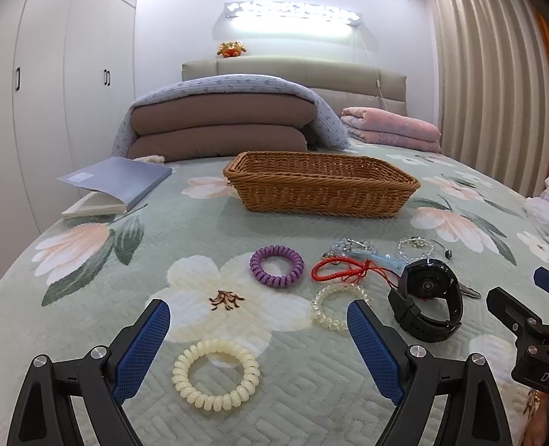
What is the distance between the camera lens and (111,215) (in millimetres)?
348

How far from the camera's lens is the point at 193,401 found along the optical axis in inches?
4.11

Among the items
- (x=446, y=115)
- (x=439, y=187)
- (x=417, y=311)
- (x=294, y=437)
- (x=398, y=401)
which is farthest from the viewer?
(x=446, y=115)

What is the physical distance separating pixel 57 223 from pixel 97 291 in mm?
298

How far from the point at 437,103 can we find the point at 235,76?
87.81 inches

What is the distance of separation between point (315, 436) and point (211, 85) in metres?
0.84

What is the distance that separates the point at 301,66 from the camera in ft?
5.11

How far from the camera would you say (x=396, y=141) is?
4.185 feet

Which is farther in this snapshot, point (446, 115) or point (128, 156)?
point (446, 115)

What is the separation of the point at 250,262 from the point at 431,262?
169 millimetres

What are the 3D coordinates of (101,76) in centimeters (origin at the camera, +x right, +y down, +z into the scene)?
(-119.8, -108.0, 111.6)

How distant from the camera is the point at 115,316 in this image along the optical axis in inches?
6.32

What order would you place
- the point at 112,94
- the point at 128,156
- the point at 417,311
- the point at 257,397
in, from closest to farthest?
the point at 257,397, the point at 417,311, the point at 128,156, the point at 112,94

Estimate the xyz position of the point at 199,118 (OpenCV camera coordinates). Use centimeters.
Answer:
(-23.8, -34.2, 69.4)

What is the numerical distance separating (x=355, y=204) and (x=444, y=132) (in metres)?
2.29

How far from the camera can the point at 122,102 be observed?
4.842 feet

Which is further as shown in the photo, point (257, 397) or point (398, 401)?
point (257, 397)

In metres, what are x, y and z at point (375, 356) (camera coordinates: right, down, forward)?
(0.040, 0.050, 0.075)

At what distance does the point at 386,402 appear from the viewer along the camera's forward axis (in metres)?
0.10

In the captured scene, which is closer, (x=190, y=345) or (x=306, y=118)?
(x=190, y=345)

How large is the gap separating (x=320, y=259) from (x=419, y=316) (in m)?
0.12

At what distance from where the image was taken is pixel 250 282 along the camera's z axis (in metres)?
0.21

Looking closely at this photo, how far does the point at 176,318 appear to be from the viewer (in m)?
0.17
